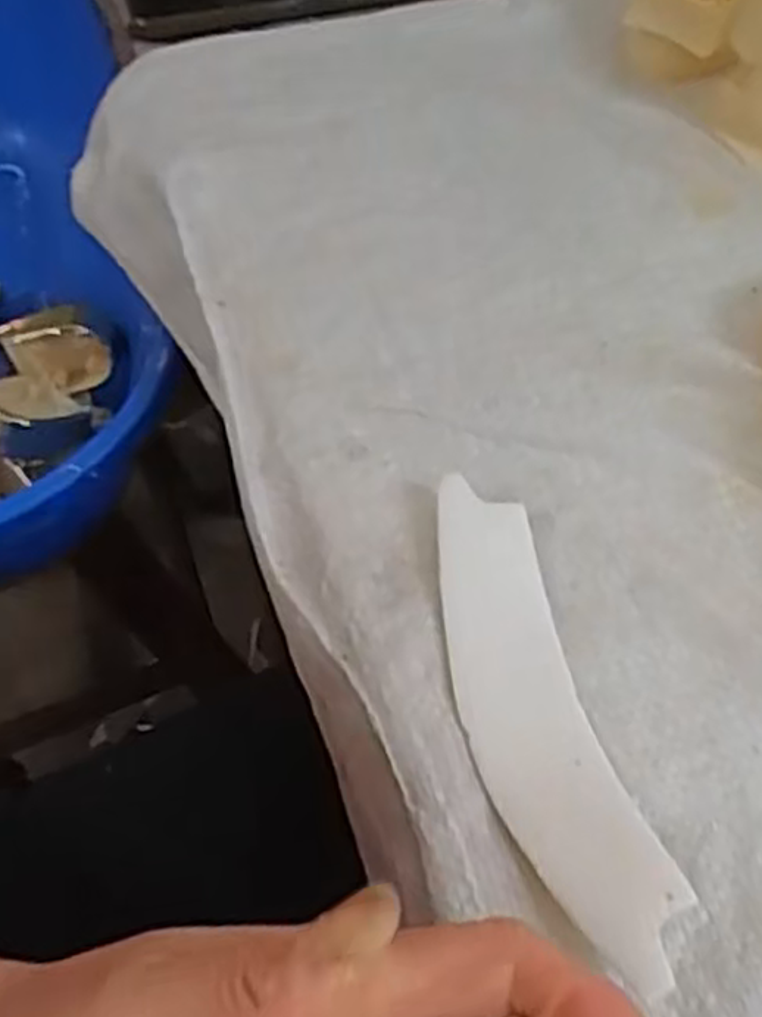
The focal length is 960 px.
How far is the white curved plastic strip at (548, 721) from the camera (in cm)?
27.3
